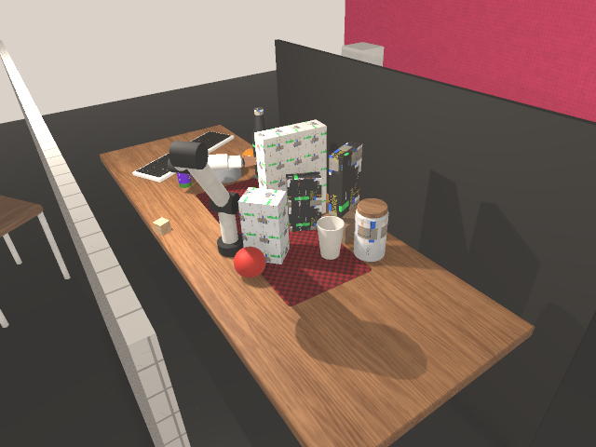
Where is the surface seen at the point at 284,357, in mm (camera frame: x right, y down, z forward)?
(-26, 261, 832)

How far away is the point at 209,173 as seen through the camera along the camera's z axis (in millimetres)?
907

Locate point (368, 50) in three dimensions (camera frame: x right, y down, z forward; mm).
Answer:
(436, -1071, 2645)

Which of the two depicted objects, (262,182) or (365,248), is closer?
(365,248)

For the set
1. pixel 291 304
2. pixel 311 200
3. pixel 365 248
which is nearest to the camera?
pixel 291 304

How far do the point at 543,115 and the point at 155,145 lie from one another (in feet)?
4.515

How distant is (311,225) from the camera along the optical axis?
118.8 cm

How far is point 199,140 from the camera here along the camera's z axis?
1.733 meters

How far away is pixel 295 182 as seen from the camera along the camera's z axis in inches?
43.66

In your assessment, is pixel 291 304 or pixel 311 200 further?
pixel 311 200

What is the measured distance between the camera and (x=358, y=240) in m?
1.044

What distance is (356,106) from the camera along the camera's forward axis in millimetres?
1594

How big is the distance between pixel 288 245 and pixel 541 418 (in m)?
1.003

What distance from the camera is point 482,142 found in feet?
3.927

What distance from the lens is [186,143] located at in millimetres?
838

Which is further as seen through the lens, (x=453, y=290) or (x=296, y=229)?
(x=296, y=229)

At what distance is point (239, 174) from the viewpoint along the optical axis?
4.827 ft

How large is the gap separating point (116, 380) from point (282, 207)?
1.282m

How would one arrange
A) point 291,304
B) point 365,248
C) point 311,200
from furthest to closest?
point 311,200
point 365,248
point 291,304

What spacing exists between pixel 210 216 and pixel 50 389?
45.74 inches

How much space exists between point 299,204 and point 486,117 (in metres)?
0.563

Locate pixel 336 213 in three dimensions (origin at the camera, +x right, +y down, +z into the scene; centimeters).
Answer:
(10.1, -2.5, 111.0)

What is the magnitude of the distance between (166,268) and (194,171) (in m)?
1.674
